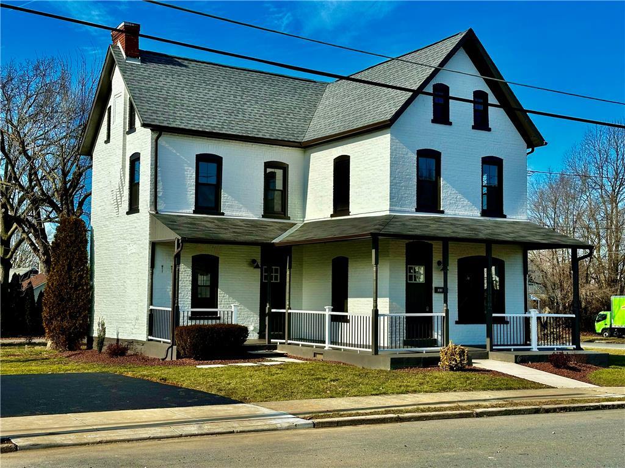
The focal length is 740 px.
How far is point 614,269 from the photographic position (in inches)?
1852

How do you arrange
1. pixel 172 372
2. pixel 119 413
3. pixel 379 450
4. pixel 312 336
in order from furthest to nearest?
pixel 312 336, pixel 172 372, pixel 119 413, pixel 379 450

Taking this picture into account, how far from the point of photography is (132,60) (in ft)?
84.8

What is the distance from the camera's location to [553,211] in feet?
166

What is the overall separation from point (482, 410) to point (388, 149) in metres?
10.5

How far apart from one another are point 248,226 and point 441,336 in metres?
7.17

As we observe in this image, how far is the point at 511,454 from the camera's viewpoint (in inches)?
386

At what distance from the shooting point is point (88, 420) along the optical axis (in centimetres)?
1220

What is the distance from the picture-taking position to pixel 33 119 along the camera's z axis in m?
34.0

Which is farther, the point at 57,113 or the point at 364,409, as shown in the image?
the point at 57,113

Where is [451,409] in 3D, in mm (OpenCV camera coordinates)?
(2648, 3346, 14023)

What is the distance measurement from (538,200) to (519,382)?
36572mm

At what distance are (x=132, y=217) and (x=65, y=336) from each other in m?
5.05

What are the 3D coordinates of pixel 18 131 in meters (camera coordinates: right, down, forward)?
(-13.43, -4.69, 33.53)

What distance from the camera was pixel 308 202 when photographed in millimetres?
25797

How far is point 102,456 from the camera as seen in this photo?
9.66m

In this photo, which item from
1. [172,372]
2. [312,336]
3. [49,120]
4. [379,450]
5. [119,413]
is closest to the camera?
[379,450]

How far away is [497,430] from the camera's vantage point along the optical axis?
39.1 ft

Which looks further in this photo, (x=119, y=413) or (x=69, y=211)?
(x=69, y=211)

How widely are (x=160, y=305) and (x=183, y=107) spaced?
669 centimetres

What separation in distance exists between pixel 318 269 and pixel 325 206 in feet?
7.10

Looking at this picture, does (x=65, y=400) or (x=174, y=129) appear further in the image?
(x=174, y=129)

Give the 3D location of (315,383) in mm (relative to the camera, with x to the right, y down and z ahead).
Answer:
(62, 3362, 16500)
